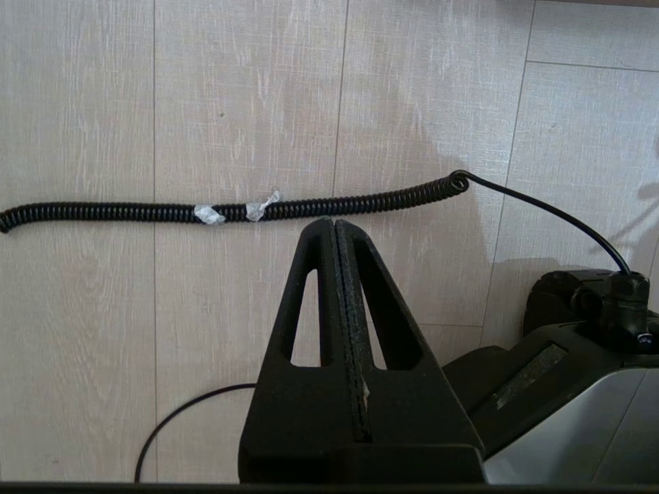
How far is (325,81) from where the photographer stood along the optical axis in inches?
16.46

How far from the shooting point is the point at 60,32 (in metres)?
0.383

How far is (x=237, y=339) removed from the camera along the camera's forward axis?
1.525 feet

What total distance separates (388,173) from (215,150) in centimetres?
16.9

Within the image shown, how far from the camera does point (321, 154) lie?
0.432 meters

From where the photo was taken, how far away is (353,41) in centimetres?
41.4

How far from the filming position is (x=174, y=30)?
0.394 metres

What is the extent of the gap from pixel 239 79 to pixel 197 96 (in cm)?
4.2

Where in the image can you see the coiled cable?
(226, 209)

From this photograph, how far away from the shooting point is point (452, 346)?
503mm

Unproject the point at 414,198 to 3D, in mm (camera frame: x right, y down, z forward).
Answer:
(77, -45, 420)

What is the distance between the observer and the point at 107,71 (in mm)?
395

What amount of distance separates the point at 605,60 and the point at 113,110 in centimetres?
46.7

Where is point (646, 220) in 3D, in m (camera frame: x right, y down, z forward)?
(0.327, -0.027, 0.486)

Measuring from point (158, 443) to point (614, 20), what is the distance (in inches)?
24.84
